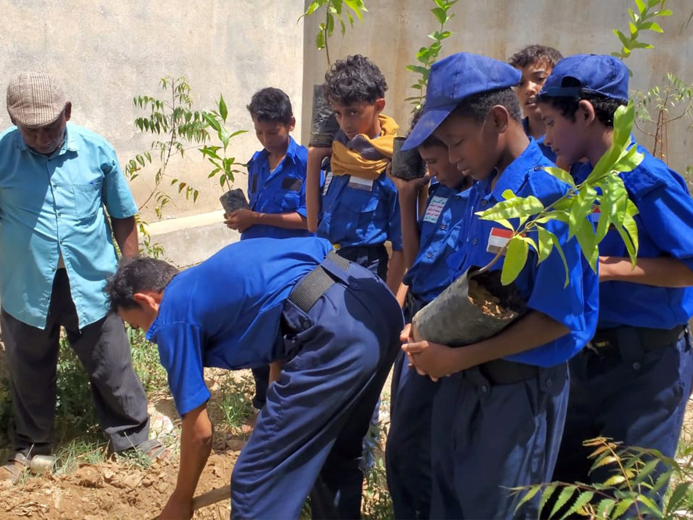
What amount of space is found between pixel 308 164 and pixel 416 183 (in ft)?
2.63

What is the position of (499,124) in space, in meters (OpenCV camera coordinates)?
(0.39, -0.35, 1.90)

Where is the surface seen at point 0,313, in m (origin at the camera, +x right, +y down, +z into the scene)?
(-1.80, 0.28, 3.71)

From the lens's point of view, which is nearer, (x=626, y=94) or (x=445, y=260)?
(x=626, y=94)

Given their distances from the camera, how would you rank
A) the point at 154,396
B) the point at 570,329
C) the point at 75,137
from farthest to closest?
1. the point at 154,396
2. the point at 75,137
3. the point at 570,329

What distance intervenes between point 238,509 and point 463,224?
3.58 ft

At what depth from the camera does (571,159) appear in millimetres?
2142

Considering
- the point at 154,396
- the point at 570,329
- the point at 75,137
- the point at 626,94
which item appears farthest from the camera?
the point at 154,396

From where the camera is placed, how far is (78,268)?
348 centimetres

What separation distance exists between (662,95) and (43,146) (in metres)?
4.16

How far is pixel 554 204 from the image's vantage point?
152 centimetres

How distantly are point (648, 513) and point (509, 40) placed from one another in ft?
15.5

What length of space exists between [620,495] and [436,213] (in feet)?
4.82

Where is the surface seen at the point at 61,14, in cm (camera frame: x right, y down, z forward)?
(-177, -153, 445)

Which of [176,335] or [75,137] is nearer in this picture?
[176,335]

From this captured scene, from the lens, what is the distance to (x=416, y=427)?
7.66 feet

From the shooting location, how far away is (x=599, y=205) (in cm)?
155

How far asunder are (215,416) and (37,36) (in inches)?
99.1

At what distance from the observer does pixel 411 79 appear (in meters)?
6.30

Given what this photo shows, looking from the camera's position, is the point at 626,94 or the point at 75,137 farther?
the point at 75,137

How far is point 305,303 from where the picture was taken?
2.24m

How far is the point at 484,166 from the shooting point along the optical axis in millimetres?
1940

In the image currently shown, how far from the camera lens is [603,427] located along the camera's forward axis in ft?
7.43
